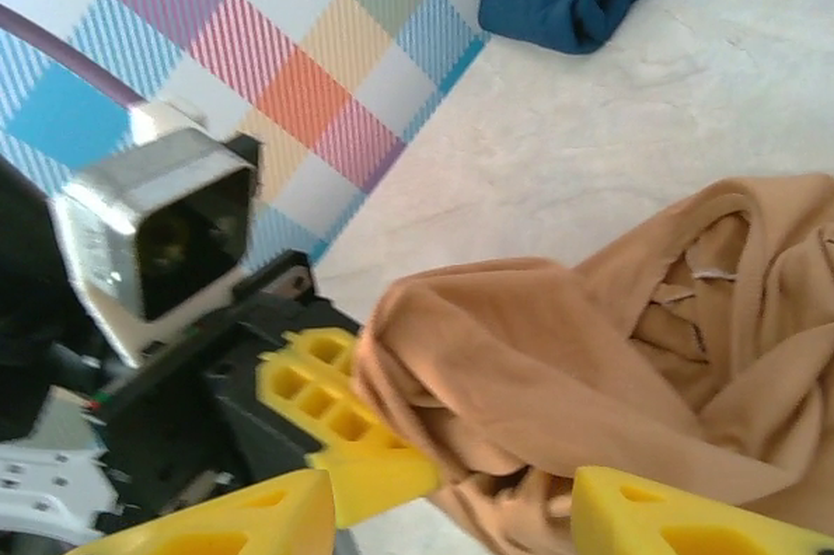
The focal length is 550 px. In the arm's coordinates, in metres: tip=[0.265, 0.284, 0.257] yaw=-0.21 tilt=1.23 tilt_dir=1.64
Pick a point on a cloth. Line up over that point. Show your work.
Cloth: at (708, 358)
Spot straight below the gripper: below the picture
Error right in the picture ≈ 0.009 m
Error up in the picture ≈ 0.128 m
Picture right, in the arm's axes = (cos(yaw), sin(yaw)) = (cos(-0.21), sin(-0.21)) = (0.978, -0.208)
Picture up, in the arm's axes = (-sin(yaw), cos(yaw)) = (0.208, 0.978)
Move = error right * picture right + error up * picture up = 0.009 * (0.978, -0.208) + 0.128 * (0.208, 0.978) = (0.035, 0.123) m
Target = tip + move = (0.265, 0.284) + (0.035, 0.123) = (0.300, 0.407) m
Distance to move = sqrt(0.035^2 + 0.123^2) = 0.128 m
Lined up already (within 0.02 m)? 0.128 >= 0.02, so no
